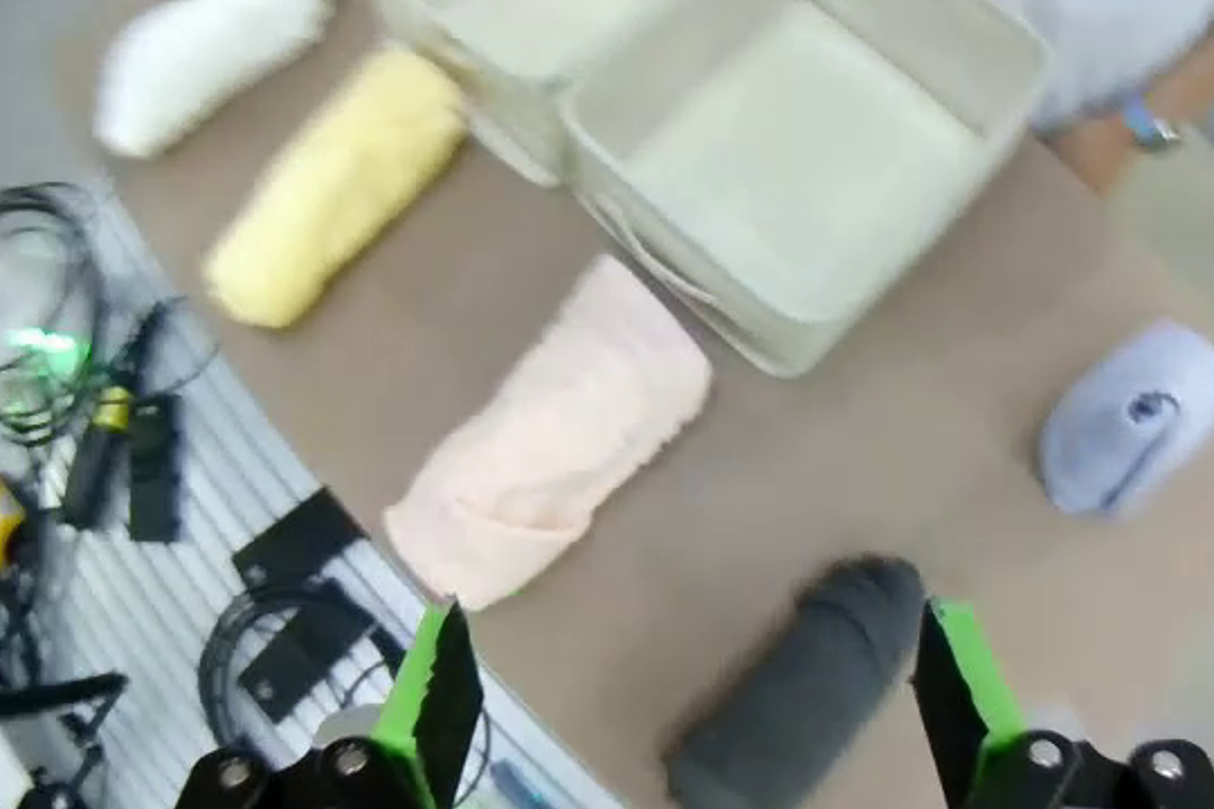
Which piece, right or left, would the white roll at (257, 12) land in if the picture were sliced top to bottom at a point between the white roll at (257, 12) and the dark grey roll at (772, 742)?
Left.
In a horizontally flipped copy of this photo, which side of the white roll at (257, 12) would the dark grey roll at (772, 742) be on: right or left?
Left.
